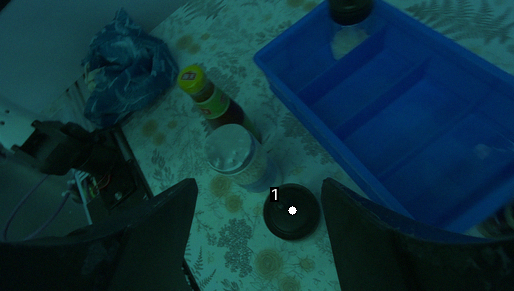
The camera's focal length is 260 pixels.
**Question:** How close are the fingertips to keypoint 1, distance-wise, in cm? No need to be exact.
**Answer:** That's about 14 cm.

